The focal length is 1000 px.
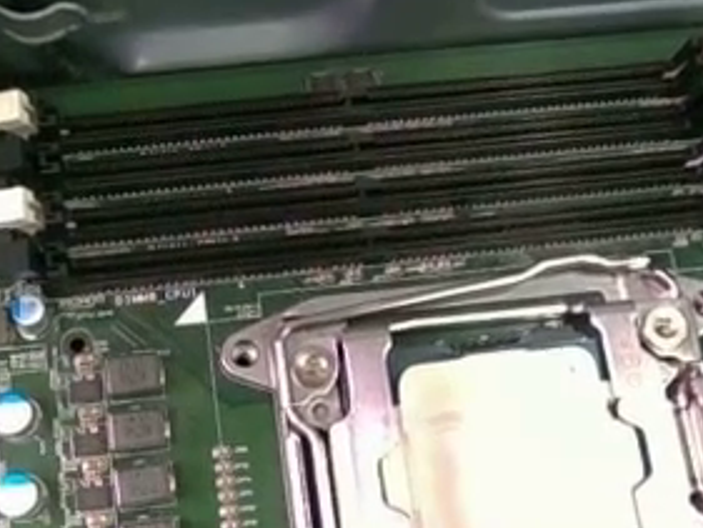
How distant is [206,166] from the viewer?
201 millimetres

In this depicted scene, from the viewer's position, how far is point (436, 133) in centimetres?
21.1

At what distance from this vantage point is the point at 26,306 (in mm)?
182

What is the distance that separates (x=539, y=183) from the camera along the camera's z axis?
0.692ft

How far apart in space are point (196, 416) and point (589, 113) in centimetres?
10.4

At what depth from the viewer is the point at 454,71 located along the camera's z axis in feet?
0.71

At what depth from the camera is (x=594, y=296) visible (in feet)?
0.67

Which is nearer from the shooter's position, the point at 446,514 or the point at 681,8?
the point at 446,514

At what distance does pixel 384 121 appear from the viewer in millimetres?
211

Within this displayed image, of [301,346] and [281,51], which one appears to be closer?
[301,346]

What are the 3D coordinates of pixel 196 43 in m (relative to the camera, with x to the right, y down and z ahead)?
(-0.033, -0.046, 0.208)

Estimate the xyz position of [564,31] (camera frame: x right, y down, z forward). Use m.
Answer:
(0.045, -0.050, 0.222)

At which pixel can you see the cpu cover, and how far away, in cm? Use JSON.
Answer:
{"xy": [323, 441], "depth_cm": 18.6}

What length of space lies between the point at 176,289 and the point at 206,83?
0.04m

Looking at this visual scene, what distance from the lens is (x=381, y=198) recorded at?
0.675ft

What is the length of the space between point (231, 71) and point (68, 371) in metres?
0.07

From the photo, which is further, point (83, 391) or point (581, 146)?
point (581, 146)
